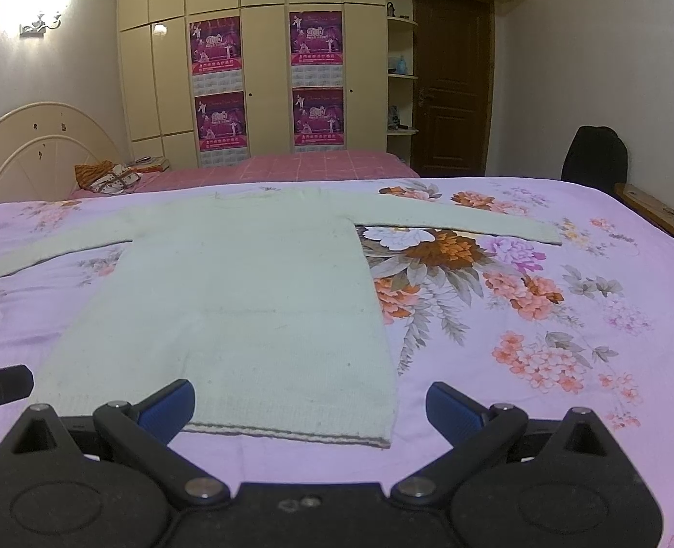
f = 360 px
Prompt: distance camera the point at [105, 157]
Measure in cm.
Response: 204.9 cm

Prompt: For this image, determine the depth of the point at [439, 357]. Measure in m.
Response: 0.329 m

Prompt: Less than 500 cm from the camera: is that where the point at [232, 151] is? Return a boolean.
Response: True

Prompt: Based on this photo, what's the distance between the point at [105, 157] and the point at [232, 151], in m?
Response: 1.006 m

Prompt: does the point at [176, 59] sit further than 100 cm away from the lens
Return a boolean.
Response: True

